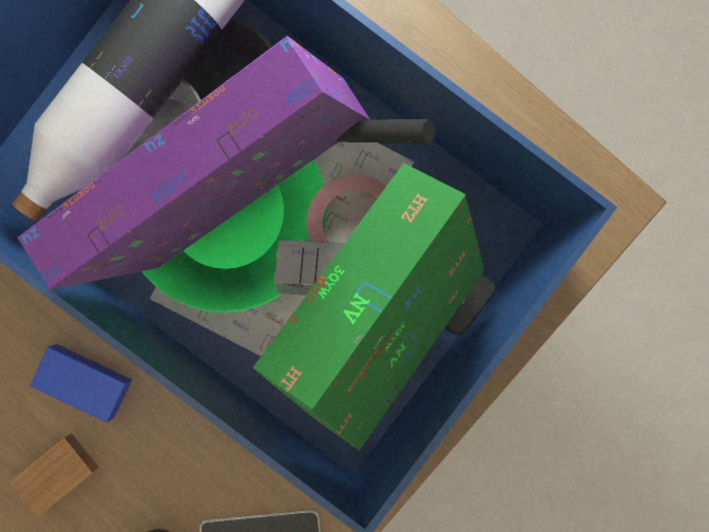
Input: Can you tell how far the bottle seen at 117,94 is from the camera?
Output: The bottle seen at 117,94 appears at a camera distance of 788 mm.
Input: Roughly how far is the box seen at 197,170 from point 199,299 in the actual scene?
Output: Measured point to point, the box seen at 197,170 and point 199,299 are 372 mm apart.
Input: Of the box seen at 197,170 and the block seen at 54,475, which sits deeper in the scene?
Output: Of the box seen at 197,170 and the block seen at 54,475, the more remote from the camera is the block.
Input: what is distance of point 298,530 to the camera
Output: Relative to the camera, point 298,530 sits at a depth of 989 mm.
